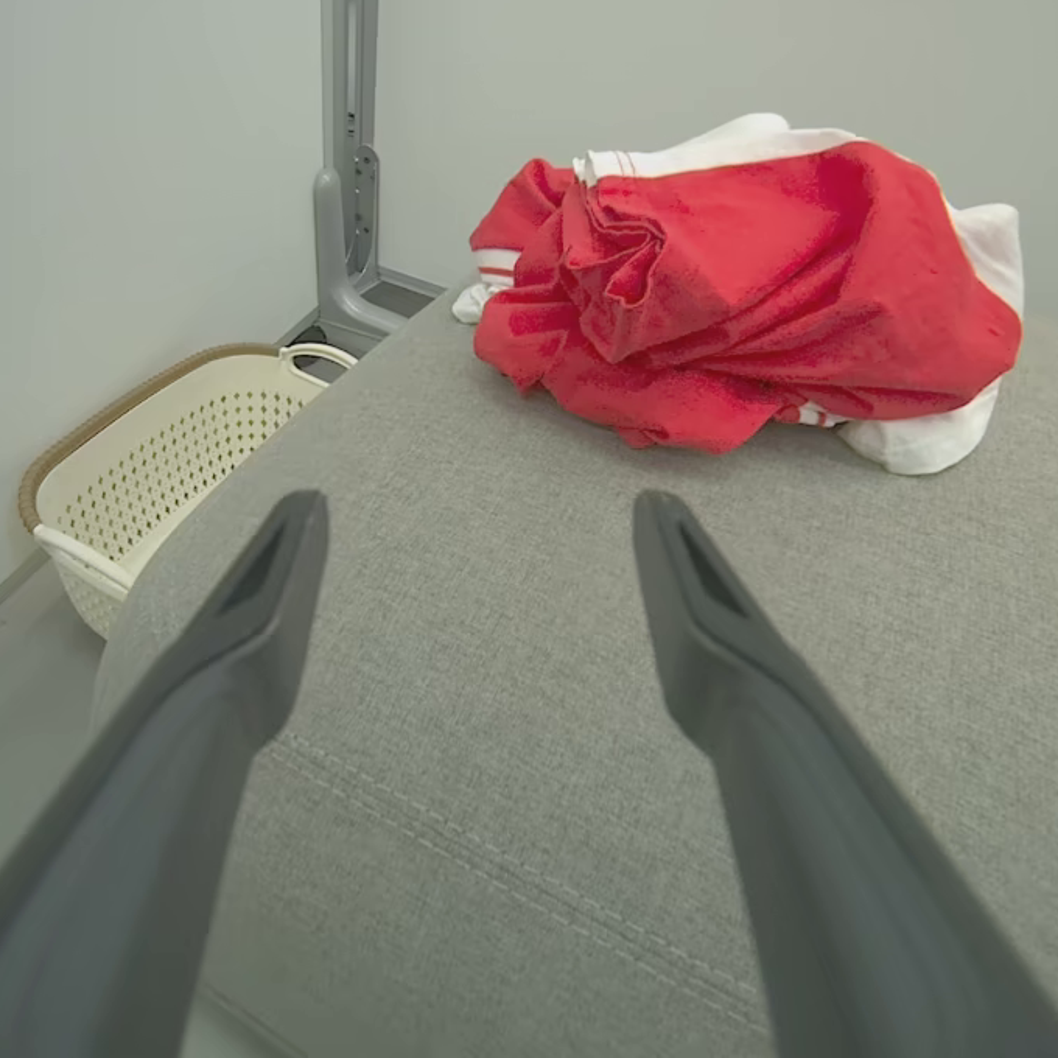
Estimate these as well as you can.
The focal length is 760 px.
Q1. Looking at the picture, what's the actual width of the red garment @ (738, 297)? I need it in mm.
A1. 116 millimetres

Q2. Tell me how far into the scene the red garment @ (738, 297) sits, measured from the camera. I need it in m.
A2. 0.278 metres

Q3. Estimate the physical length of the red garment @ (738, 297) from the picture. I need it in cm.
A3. 20.3 centimetres

